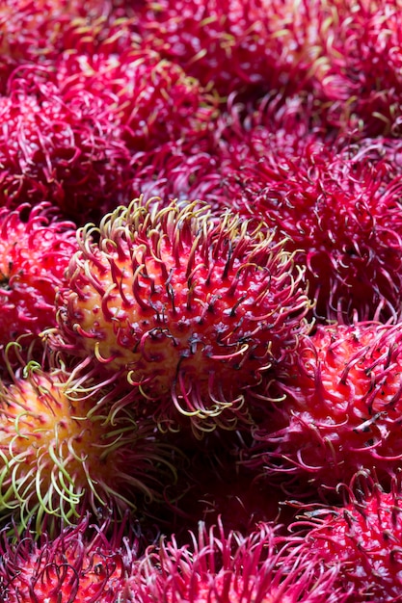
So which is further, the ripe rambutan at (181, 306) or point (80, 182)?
Point (80, 182).
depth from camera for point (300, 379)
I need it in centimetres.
Approx. 25.9 cm.
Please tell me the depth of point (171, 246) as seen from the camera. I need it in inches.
Approx. 10.2 in.
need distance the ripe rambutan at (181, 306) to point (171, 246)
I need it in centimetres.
Approx. 1.7 cm.
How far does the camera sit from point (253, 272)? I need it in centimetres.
Approx. 25.6 cm.
